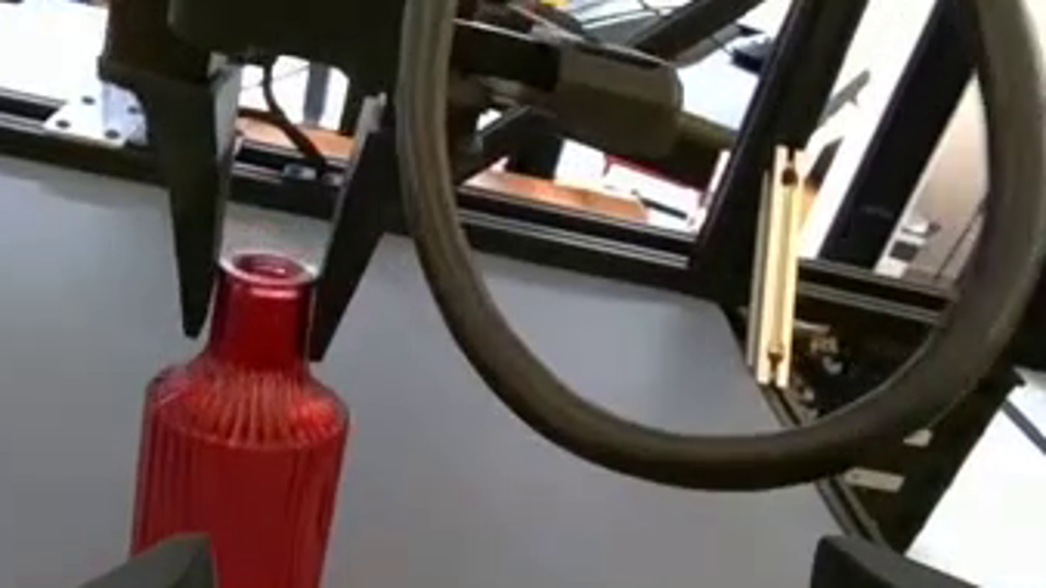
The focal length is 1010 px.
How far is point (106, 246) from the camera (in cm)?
54.4
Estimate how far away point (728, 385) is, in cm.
57.6
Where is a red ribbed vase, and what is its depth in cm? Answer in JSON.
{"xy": [242, 521], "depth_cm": 27.6}
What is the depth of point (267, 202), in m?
0.637
